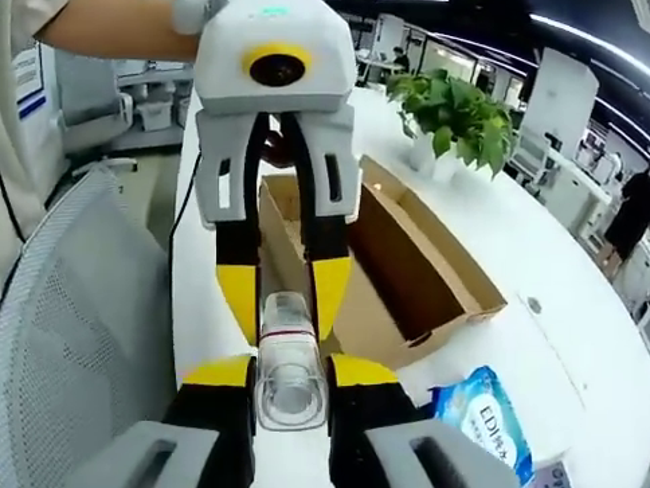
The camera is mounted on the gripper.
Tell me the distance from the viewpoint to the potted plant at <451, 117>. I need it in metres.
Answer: 0.578m
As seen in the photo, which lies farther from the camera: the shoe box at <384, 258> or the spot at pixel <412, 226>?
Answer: the spot at pixel <412, 226>
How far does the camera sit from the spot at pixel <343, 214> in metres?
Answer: 0.149m
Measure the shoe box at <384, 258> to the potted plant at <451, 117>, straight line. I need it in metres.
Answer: 0.428m
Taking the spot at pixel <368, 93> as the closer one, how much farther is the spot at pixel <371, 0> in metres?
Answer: 3.068m
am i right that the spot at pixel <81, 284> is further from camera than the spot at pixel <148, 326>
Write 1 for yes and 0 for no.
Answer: 0
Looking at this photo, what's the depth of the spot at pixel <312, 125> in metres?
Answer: 0.144m
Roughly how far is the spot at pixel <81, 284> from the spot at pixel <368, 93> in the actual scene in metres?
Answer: 1.762m
